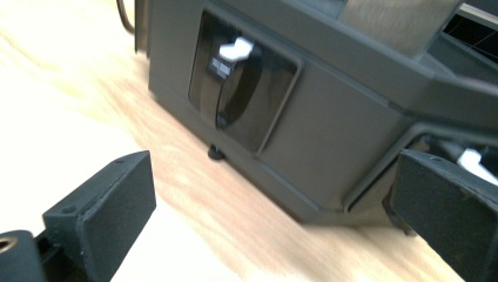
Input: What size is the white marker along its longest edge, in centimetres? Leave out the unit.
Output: 1.9
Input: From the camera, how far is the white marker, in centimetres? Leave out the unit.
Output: 14.2
